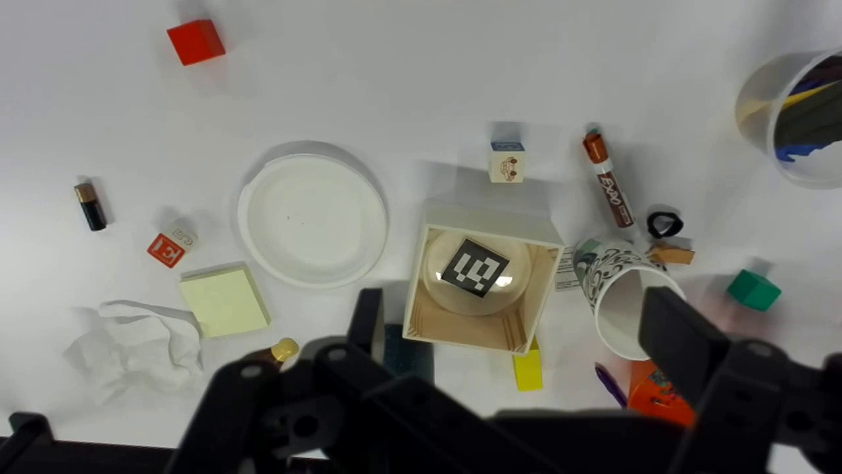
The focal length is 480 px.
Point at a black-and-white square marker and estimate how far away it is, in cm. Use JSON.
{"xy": [475, 267], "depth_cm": 52.4}
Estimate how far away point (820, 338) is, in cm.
56.5
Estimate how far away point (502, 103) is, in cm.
45.0
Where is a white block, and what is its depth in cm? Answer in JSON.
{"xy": [506, 165], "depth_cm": 44.6}
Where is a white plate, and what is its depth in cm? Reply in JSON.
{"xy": [312, 220], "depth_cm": 50.5}
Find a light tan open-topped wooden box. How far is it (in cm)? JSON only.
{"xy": [493, 220], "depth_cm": 47.0}
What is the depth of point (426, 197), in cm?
49.2
